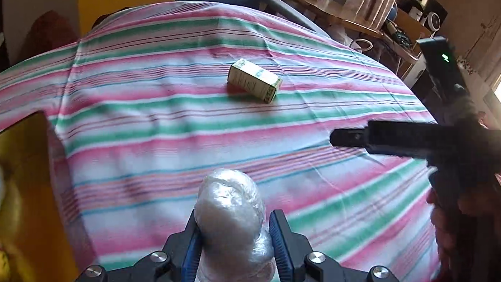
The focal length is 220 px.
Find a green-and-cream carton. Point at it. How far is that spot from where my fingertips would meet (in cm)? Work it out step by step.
Where the fingertips would meet: pixel (237, 213), depth ≈ 13.1 cm
Green-and-cream carton: pixel (254, 80), depth ≈ 29.1 cm
Ahead = object depth - fingertip depth = 29.1 - 13.1 = 16.0 cm
Right of the fingertips ≈ 2.4 cm
Down from the fingertips ≈ -13.9 cm
Total distance = sqrt(ahead^2 + right^2 + down^2) = sqrt(16.0^2 + 2.4^2 + (-13.9)^2) = 21.3 cm
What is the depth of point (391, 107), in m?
0.418
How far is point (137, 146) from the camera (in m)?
0.213
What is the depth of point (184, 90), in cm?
27.9
